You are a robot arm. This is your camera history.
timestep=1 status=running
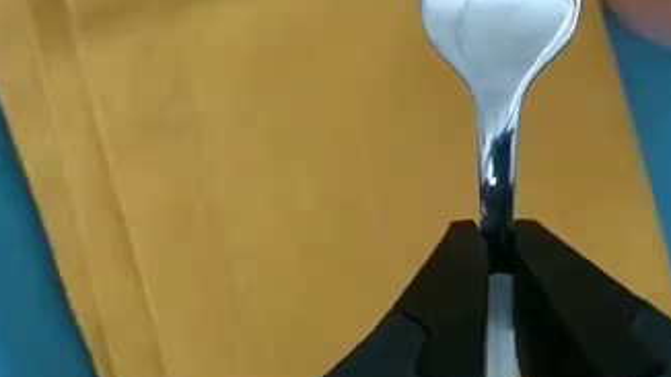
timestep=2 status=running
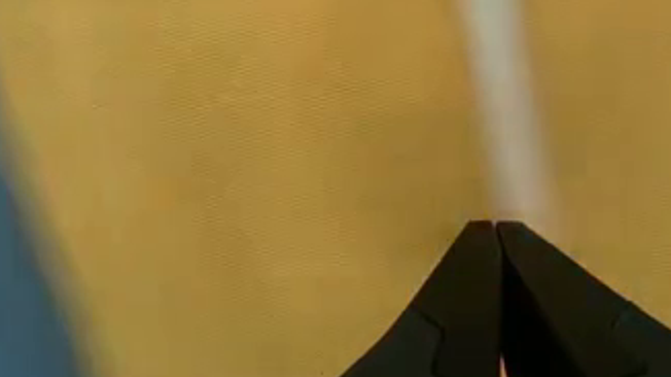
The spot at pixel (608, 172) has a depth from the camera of 12 cm.
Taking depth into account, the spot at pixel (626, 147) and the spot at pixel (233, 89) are 7 cm apart.
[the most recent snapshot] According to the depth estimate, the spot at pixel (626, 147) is 12 cm from the camera.
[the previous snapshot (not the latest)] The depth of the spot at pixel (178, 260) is 14 cm.
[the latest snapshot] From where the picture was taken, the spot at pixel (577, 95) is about 12 cm away.
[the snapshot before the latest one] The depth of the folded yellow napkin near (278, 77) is 14 cm.
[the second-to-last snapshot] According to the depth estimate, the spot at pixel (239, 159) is 14 cm from the camera.
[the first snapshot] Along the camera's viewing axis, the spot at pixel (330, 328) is 15 cm out.
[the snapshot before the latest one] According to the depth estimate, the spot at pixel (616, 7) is 15 cm from the camera.
